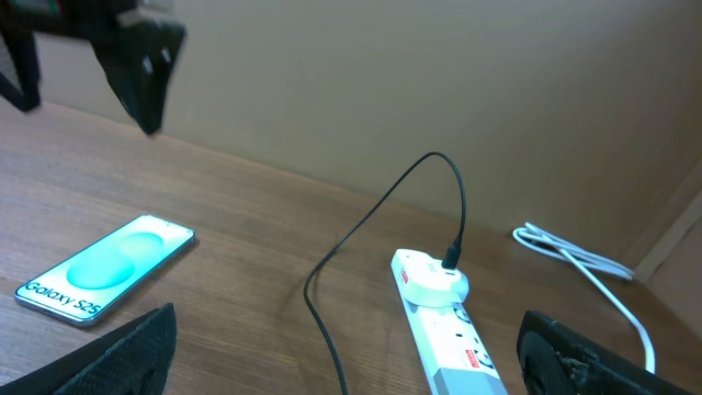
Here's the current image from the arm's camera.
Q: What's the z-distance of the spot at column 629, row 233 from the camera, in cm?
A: 65.1
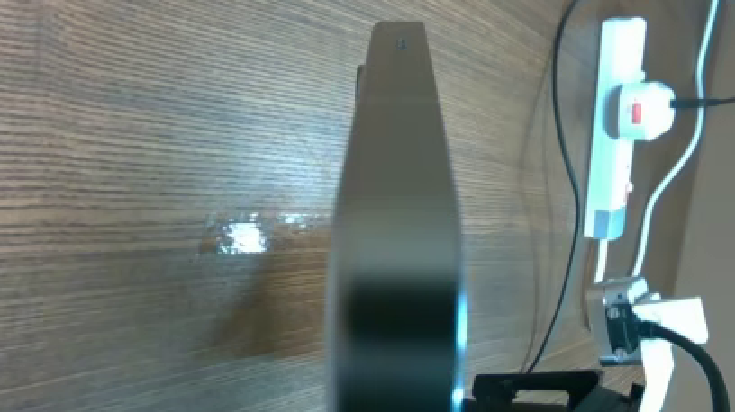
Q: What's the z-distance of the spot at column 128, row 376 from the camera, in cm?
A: 22.8
